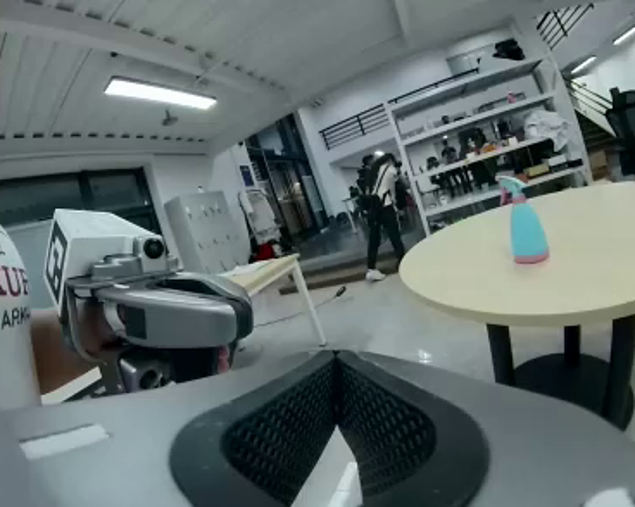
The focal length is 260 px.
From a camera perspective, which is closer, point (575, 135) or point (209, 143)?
point (575, 135)

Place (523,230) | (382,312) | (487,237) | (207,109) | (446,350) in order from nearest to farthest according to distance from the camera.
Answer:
(523,230), (487,237), (446,350), (382,312), (207,109)

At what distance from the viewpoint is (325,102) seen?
6422mm

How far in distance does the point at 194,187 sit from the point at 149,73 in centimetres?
229.1

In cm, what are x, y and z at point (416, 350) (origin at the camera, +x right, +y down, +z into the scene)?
(64.9, 66.4, 164.1)

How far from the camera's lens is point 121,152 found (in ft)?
10.243

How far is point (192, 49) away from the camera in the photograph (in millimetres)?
1965

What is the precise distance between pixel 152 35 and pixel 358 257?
3.386 metres

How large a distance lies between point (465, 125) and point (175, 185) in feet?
13.908

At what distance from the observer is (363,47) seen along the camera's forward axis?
281.4 cm

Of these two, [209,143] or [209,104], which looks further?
[209,143]

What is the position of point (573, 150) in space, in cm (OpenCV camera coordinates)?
(284.6, -106.3, 198.0)

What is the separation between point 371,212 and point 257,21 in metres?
2.320

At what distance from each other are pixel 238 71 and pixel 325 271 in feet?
9.427

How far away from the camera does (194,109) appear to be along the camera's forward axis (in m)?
3.156

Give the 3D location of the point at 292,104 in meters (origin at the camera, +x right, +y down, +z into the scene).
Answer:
(-0.410, -2.244, 3.552)

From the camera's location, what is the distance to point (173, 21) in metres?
1.527

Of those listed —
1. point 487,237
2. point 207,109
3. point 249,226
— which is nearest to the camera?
point 487,237

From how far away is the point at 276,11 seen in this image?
1.804 m

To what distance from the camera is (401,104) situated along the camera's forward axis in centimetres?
255.2

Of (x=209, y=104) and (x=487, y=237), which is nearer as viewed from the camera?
(x=487, y=237)

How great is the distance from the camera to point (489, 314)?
435 mm

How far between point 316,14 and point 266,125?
2.181 m
